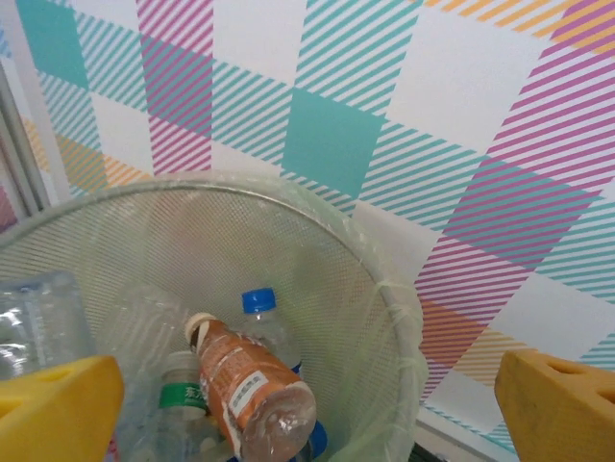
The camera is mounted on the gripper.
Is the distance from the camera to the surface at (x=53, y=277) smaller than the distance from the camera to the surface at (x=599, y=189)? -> yes
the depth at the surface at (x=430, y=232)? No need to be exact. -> roughly 37 cm
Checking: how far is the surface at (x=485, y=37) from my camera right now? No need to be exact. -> roughly 26 cm
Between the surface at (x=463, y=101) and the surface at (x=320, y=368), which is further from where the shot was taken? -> the surface at (x=320, y=368)
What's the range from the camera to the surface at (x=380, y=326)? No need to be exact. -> roughly 25 cm
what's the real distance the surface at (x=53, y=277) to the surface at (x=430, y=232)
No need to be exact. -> roughly 31 cm
